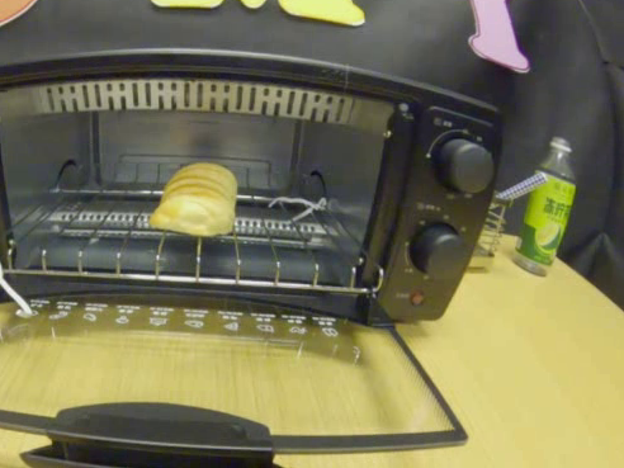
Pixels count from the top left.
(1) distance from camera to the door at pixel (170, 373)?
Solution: 20.0 cm
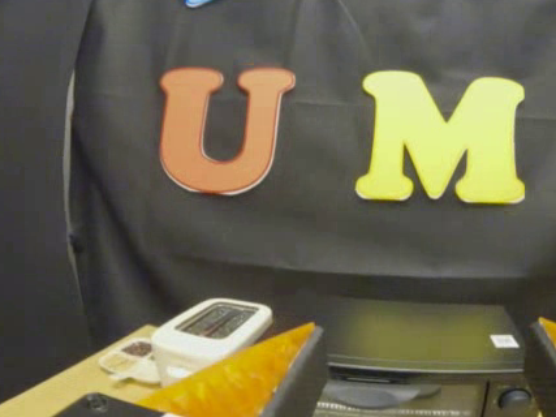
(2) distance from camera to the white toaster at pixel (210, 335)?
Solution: 54.4 cm
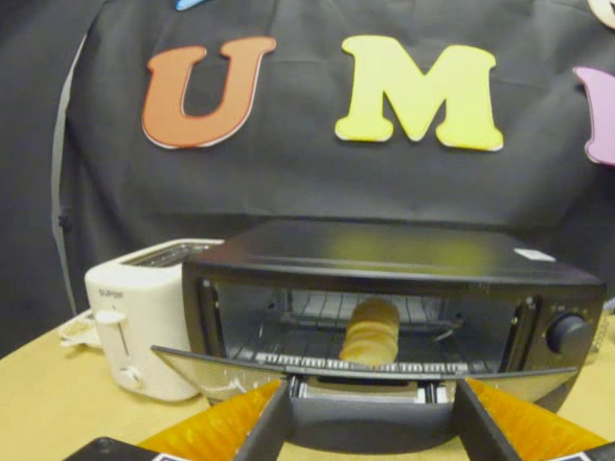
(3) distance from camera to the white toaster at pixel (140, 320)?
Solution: 27.1 cm
